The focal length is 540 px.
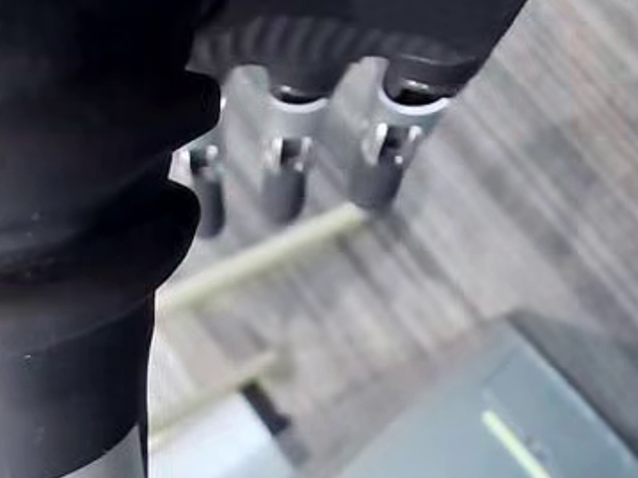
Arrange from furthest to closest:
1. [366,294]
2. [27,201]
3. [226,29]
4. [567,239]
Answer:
[366,294], [567,239], [226,29], [27,201]

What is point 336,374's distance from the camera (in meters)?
0.947

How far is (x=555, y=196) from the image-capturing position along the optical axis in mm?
596

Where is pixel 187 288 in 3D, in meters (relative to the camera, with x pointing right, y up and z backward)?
(-0.134, -0.051, -0.533)

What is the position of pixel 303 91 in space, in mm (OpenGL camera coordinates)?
(-4, 36, -133)

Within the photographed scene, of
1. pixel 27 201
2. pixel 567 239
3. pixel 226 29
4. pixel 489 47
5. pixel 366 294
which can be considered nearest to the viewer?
pixel 27 201

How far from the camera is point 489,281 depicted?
0.684 meters

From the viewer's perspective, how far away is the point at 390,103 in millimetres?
145

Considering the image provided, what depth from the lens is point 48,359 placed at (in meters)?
0.056

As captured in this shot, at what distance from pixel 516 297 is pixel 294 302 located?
37.2 cm

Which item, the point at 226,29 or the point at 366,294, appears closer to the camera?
the point at 226,29

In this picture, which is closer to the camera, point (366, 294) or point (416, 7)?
point (416, 7)

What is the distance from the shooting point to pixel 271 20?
7.8 cm

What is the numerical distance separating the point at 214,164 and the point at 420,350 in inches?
27.53

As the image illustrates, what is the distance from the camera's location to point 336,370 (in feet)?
3.091

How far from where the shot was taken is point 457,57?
9.9 cm

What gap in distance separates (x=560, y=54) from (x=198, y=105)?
1.788 ft

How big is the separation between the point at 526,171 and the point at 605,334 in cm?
19.3

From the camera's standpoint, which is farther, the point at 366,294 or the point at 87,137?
the point at 366,294

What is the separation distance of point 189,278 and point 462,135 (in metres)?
0.334

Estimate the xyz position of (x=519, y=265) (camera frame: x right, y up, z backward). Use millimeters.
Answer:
(218, -31, -652)

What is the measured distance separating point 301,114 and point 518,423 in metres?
0.578

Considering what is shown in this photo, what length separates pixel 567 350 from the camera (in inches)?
26.11
